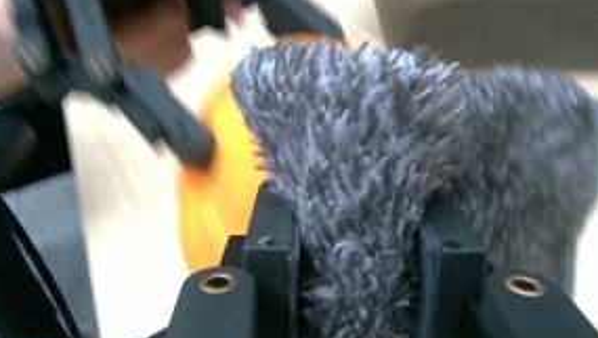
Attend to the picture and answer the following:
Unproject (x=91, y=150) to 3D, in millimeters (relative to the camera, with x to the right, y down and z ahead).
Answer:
(-188, -17, 411)

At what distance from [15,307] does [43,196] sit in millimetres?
1287

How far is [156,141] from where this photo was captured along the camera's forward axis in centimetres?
15.1

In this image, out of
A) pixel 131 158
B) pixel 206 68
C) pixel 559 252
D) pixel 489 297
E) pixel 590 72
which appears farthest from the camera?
pixel 206 68

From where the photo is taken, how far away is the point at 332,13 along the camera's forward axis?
0.486 metres

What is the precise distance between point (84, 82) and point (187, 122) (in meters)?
0.043

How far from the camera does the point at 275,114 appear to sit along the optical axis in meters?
0.079

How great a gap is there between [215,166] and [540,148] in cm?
8.5

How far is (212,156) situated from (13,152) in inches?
11.82

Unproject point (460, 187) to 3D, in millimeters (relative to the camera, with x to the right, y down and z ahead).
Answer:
(35, 4, 98)

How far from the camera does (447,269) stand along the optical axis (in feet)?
0.236

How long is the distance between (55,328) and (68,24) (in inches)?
16.07

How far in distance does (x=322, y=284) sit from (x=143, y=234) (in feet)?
0.849

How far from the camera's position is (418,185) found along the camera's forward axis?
0.080 meters

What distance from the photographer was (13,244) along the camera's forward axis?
0.415 metres

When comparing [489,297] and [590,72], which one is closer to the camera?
[489,297]

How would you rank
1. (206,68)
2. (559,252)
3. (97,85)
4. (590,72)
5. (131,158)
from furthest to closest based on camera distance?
(206,68), (131,158), (590,72), (97,85), (559,252)

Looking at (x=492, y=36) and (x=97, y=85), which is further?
(x=492, y=36)

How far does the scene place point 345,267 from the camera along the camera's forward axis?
7.8 centimetres

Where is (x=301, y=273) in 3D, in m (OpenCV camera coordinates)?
(0.000, 0.019, 0.081)

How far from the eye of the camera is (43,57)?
152 millimetres

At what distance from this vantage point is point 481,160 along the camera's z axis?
0.320 ft

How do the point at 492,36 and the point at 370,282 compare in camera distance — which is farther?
the point at 492,36
